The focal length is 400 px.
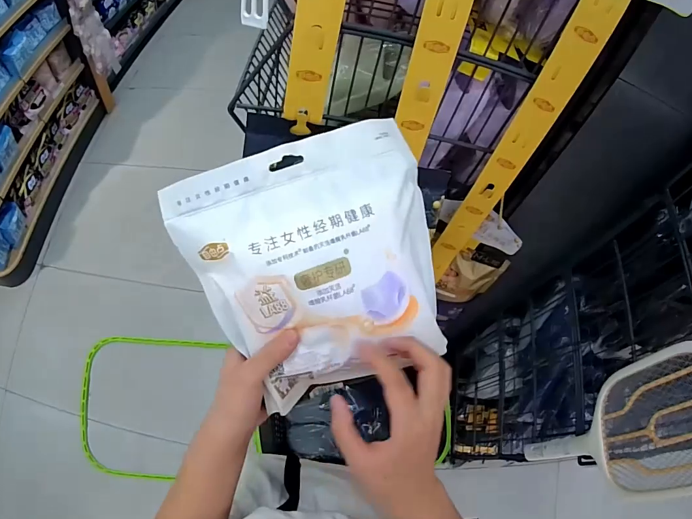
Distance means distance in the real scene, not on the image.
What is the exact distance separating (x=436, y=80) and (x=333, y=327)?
0.324 m

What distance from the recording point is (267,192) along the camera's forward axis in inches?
11.91

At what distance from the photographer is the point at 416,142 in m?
0.523

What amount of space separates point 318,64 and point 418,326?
0.316 meters

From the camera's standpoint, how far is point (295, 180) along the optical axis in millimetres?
306

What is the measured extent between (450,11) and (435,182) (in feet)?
0.875

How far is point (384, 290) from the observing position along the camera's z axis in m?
0.326

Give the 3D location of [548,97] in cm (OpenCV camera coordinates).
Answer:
(26.7, -21.0, 44.7)

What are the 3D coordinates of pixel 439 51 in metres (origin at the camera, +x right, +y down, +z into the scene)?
(0.110, -0.237, 0.410)

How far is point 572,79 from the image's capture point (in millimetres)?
405

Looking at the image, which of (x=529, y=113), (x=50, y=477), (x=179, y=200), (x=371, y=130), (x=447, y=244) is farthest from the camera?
(x=50, y=477)

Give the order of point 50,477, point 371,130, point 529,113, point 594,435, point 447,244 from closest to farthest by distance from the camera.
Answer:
point 371,130 < point 529,113 < point 594,435 < point 447,244 < point 50,477

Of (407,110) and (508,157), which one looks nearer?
(407,110)

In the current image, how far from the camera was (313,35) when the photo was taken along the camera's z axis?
40.1 centimetres

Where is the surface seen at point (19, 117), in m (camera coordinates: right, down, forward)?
(-1.376, -0.614, 1.210)

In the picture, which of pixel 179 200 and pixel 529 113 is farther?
pixel 529 113

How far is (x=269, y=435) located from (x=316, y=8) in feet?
3.076

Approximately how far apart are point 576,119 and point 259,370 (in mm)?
496

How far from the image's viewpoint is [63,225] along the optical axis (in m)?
1.523

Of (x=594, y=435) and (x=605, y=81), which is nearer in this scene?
(x=605, y=81)

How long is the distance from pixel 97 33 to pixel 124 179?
2.445 feet

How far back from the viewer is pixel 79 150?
66.02 inches

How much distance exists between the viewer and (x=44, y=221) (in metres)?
1.461
